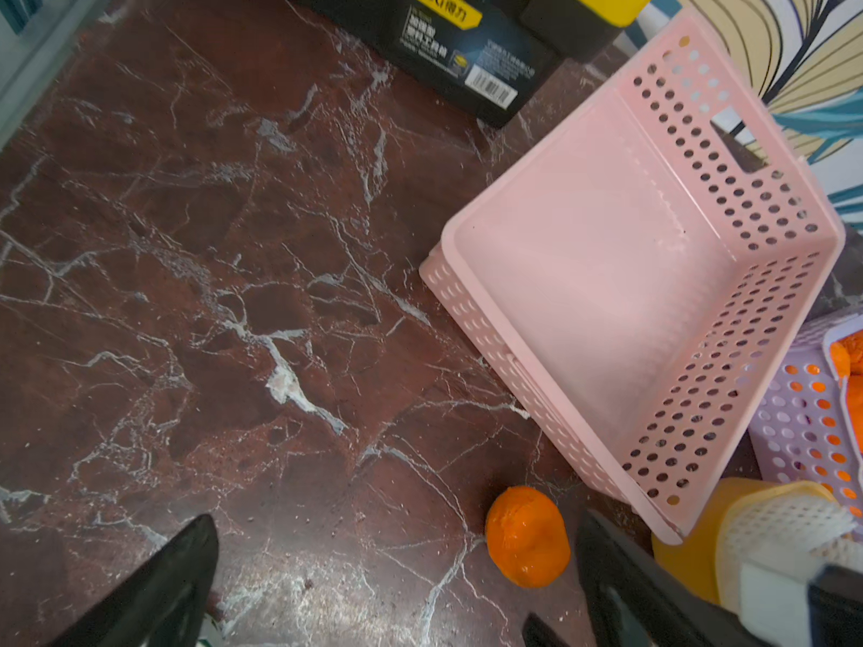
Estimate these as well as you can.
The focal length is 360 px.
How much jaw opening does the orange at x=528, y=542 require? Use millimetres.

My estimate is 59 mm.

how far the pink basket at x=629, y=275 from the orange at x=528, y=542
Use millimetres.

Best guess: 260 mm.

